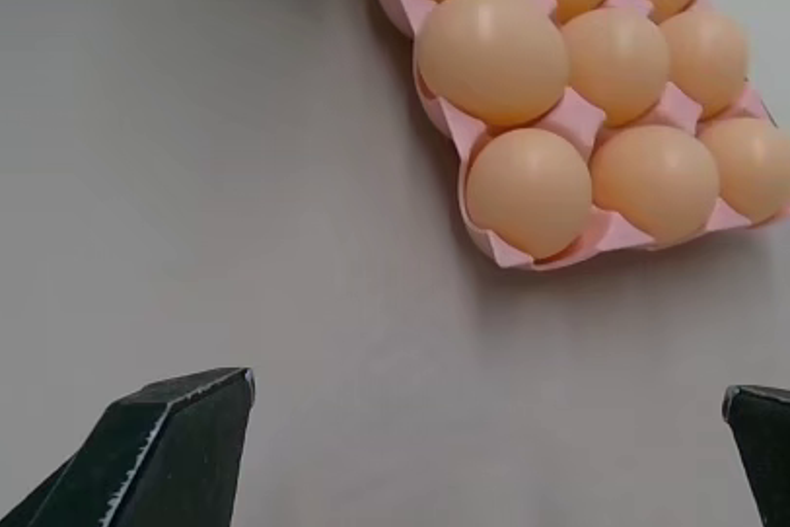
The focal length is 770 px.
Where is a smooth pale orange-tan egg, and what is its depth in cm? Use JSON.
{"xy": [652, 174], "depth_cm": 24.4}
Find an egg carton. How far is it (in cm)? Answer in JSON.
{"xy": [574, 119], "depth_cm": 24.7}
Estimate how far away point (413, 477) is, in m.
0.207
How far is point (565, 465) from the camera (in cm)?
22.2
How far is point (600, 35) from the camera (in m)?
0.256
